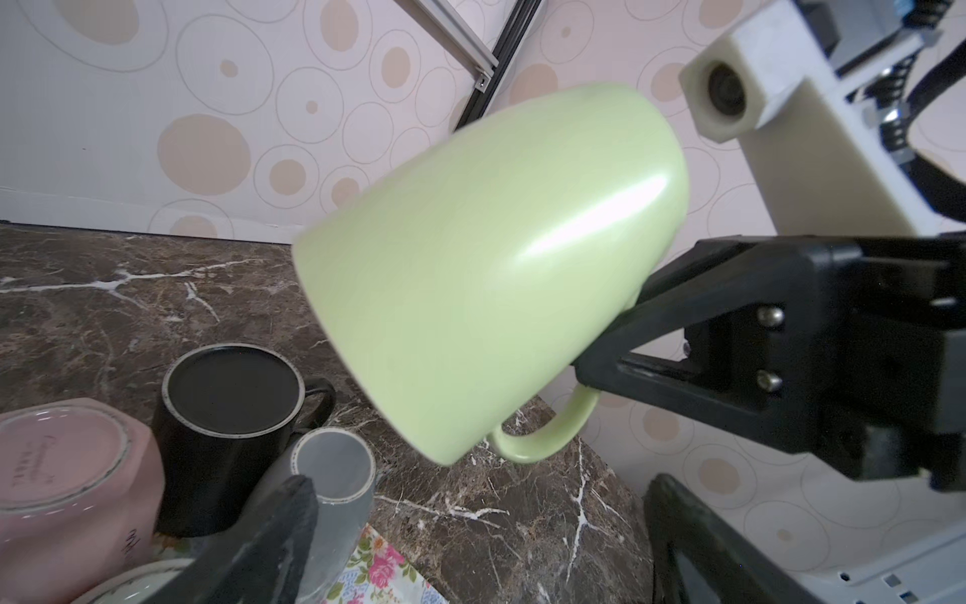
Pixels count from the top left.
**From the camera's view, to sweep the pink mug at (x=82, y=474) away from the gripper, do you sweep to the right?**
no

**Suppose you skip the pink mug at (x=82, y=474) except when it is nearer the camera than the black mug at (x=233, y=388). Do you skip the pink mug at (x=82, y=474)?**
no

**Would the test x < width / 2 evaluate to true for the pink mug at (x=82, y=474)?**
yes

